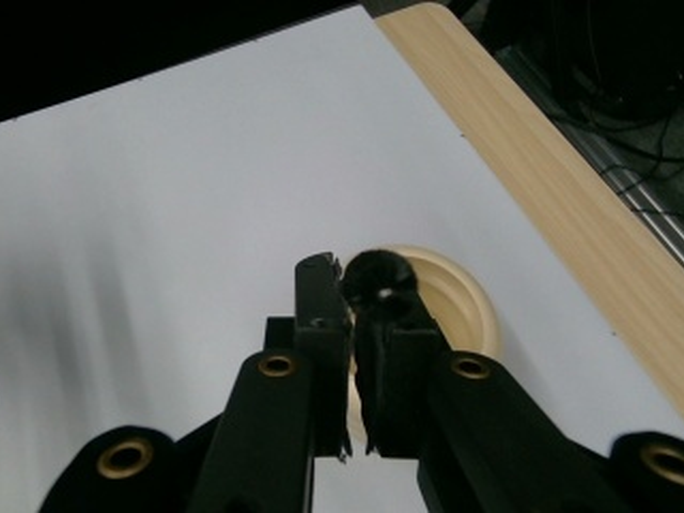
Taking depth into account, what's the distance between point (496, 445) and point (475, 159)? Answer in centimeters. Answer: Roughly 38.2 centimeters.
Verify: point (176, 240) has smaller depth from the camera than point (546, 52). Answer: Yep.
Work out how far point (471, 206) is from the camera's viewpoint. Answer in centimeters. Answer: Roughly 39.2 centimeters.
